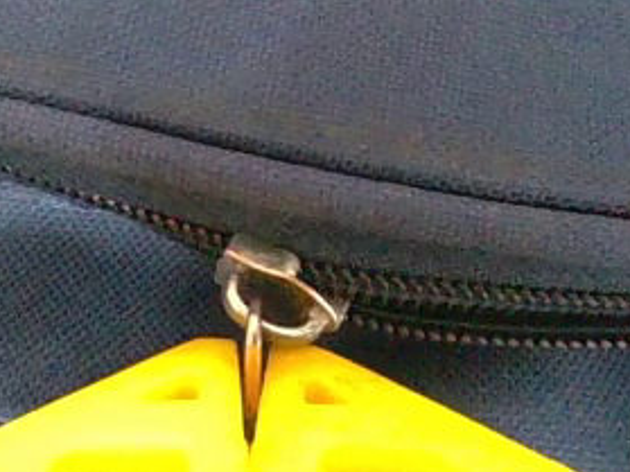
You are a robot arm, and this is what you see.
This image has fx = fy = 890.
<question>Check whether the distance from the camera to the point at (19, 430) exceeds 10 centimeters.</question>
<answer>Nope</answer>
<question>Find the depth of the point at (459, 77). Measure in centimetres. A rough figure will do. Just the number.</question>
<answer>11</answer>
<question>Along the viewing direction, how far away is the point at (7, 254)? Measure in centimetres. A rough figure will do. Just the number.</question>
<answer>12</answer>
<question>between the point at (324, 73) and the point at (346, 369) which is further from camera</question>
<answer>point at (324, 73)</answer>
